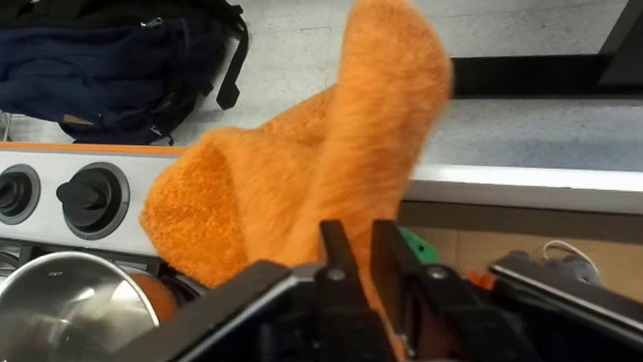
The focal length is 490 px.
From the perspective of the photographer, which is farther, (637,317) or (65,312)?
(65,312)

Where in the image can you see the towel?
(285, 198)

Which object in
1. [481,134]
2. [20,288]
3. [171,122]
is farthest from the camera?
[171,122]

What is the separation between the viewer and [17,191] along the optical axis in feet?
1.262

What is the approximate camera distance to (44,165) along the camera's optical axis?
39.4cm

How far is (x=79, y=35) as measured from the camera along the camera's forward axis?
0.746m

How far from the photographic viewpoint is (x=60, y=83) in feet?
2.560

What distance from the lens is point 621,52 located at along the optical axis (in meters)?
0.747

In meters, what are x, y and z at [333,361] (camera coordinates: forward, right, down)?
(0.090, 0.002, 0.034)

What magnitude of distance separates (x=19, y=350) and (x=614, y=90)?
2.944ft

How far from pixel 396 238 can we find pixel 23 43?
0.824 metres

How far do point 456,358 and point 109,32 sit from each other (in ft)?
2.596

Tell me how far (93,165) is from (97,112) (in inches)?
18.79

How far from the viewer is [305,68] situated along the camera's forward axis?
1.006m

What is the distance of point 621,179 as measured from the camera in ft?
1.007

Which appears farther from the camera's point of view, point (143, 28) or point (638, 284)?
point (143, 28)

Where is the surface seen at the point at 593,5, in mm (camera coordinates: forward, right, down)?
(893, 460, -297)

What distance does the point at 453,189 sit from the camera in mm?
350
